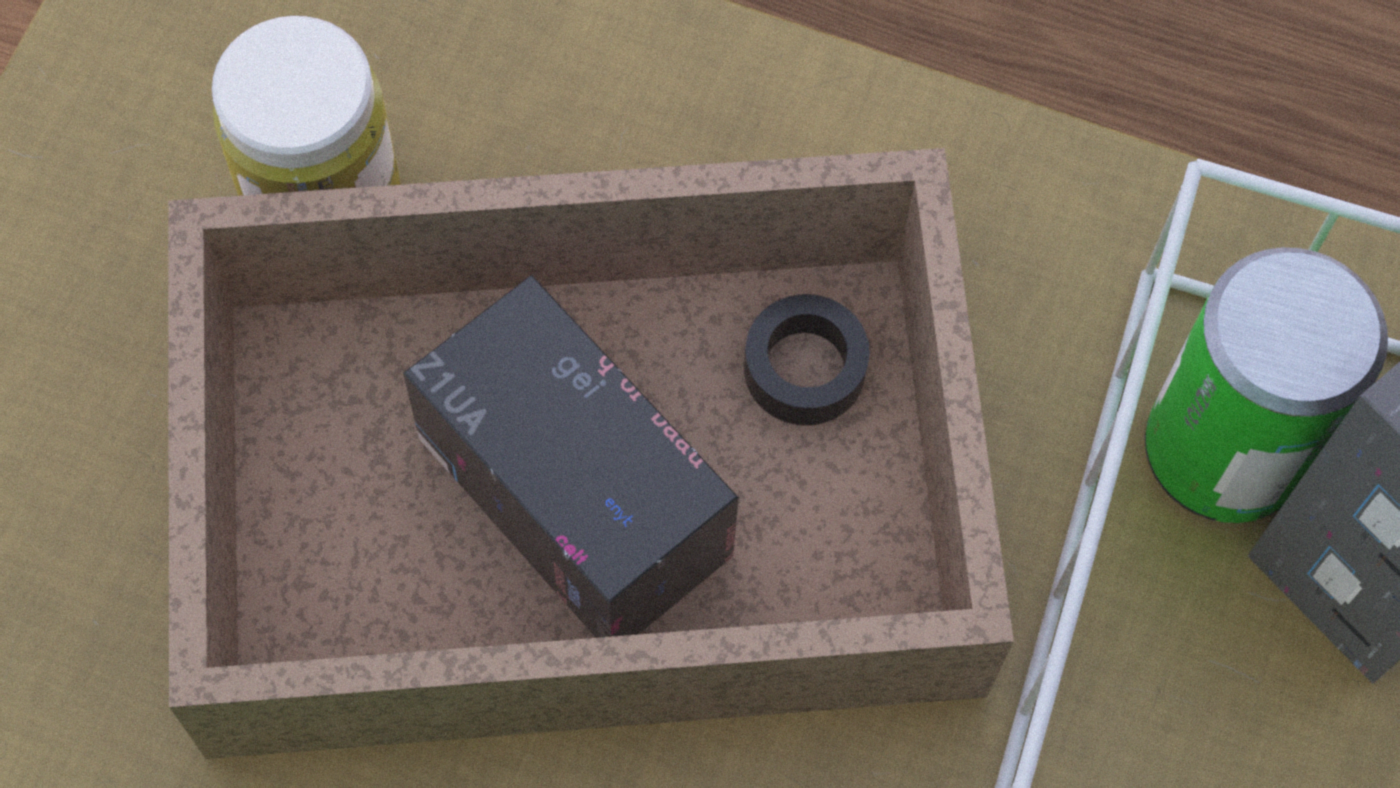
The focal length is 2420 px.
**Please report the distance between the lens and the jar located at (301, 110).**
0.920 m

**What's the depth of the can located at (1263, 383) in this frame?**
0.854 m

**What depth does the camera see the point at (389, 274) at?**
0.973 m

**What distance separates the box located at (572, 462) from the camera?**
0.892 m

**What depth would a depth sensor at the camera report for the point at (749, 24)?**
1.048 m

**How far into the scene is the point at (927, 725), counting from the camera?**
0.930 m

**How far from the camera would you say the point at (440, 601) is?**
0.943 m

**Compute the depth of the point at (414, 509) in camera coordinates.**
0.957 m

